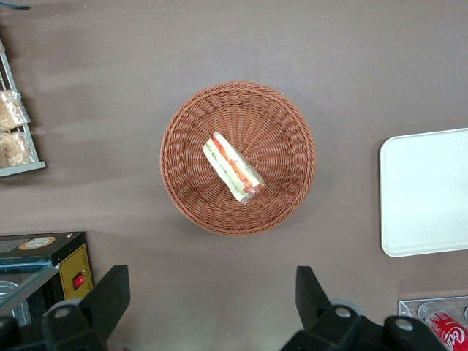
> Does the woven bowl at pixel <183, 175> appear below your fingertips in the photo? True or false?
false
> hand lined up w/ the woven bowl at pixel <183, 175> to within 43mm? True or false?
false
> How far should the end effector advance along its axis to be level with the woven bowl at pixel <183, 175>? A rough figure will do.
around 0.41m
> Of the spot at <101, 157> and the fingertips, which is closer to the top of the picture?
the spot at <101, 157>
